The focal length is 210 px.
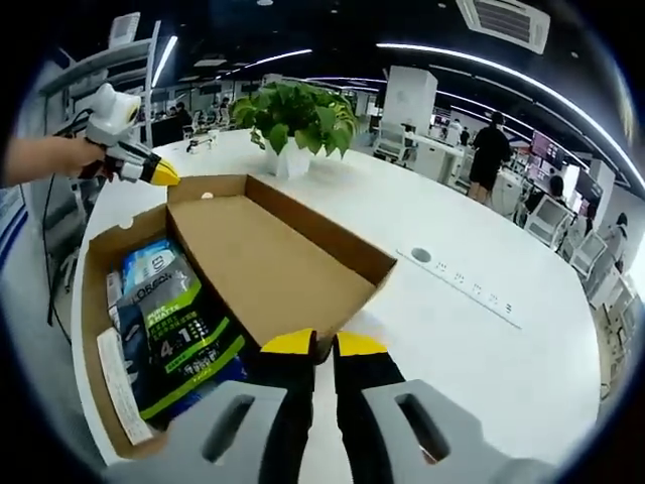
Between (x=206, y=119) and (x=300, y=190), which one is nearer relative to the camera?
(x=300, y=190)

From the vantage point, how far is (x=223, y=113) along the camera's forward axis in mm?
4610

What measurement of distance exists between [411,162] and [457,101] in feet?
13.606

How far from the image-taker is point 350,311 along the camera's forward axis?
7.41 inches

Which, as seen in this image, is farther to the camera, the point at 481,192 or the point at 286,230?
the point at 481,192

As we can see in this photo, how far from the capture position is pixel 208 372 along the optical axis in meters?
0.118

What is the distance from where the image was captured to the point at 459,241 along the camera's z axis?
431mm

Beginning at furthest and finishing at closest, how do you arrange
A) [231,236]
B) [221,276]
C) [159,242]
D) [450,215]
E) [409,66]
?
[409,66], [450,215], [159,242], [231,236], [221,276]

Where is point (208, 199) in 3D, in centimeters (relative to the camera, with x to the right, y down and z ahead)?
(-18.8, -6.4, 30.8)

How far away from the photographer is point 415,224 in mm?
470

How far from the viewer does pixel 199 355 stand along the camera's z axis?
0.125 m

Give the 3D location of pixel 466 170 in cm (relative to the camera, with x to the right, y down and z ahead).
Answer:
(186.2, -87.7, 221.3)

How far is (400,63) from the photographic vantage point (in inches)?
146.44

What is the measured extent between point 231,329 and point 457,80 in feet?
20.851

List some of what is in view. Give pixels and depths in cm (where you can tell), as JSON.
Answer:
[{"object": "round cable port", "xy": [421, 256]}, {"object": "potted green plant", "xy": [292, 116], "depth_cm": 47.5}, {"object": "black-and-green pack", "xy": [181, 333], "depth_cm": 13.5}, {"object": "blue-and-white pack", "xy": [151, 260], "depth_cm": 23.3}, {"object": "brown cardboard shoe box", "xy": [95, 286]}]

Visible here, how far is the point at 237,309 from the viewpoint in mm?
151

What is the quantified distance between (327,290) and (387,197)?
0.449 meters

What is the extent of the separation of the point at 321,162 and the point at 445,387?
31.33 inches
